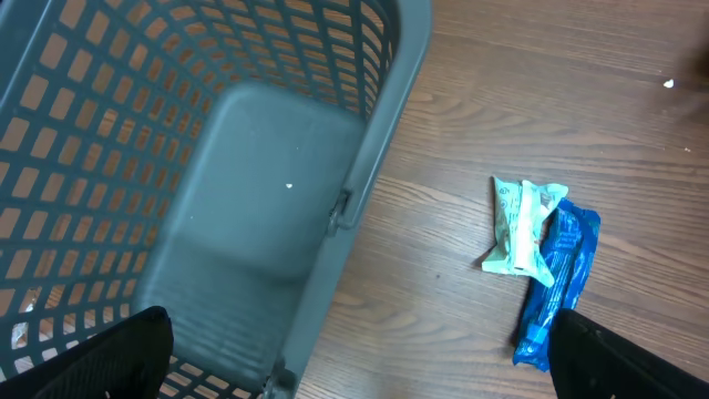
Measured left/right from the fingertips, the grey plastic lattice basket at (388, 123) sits 1.8 cm right.
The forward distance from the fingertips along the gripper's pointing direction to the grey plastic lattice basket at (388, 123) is 12.3 cm.
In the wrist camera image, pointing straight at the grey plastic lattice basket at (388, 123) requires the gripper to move up.
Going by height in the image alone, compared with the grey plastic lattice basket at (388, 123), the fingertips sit lower.
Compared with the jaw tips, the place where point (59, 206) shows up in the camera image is higher.
